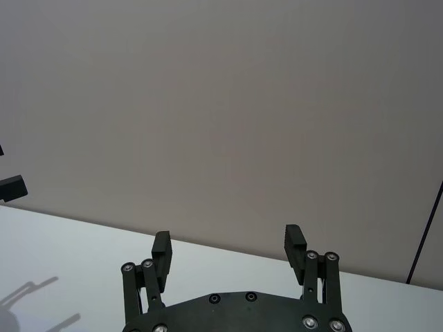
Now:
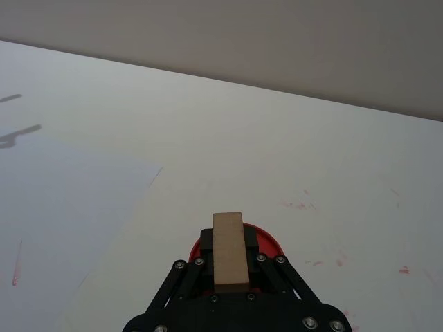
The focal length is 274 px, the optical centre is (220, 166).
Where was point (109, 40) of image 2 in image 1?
[130, 215]
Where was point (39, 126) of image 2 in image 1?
[77, 315]
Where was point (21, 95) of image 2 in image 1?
[56, 277]
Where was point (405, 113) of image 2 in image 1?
[376, 275]
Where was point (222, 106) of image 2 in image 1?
[230, 279]
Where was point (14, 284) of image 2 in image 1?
out of view
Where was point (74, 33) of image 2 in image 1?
[100, 208]
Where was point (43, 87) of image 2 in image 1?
[74, 265]
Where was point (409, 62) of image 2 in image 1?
[369, 241]
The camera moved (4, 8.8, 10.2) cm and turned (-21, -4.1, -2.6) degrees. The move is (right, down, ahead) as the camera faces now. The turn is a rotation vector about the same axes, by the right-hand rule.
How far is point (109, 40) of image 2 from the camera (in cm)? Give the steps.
Match in image 1: (130, 215)
Lens distortion: small
With the camera's turn undone = (130, 215) rotated by (21, 4.1, 2.6) degrees = (151, 110)
Shift in y = 110 - 40 = 70 px
Pixels from centre = 110 - 166 = -56 px
Depth = (focal length · move down - pixels from centre · move ahead) / shift = (274 · 8.8 - (-56) · 10.2) / 70 = (2411.2 - (-571.2)) / 70 = 2982.4 / 70 = 42.6 cm
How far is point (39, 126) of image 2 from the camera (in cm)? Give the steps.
Match in image 1: (77, 315)
Lens distortion: small
With the camera's turn undone = (77, 315) rotated by (21, 4.1, 2.6) degrees = (111, 195)
Shift in x = 111 - 39 = 72 px
Pixels from centre = 111 - 220 = -109 px
Depth = (focal length · move right - pixels from centre · move ahead) / shift = (274 · 4 - (-109) · 10.2) / 72 = (1096 - (-1111.8)) / 72 = 2207.8 / 72 = 30.7 cm
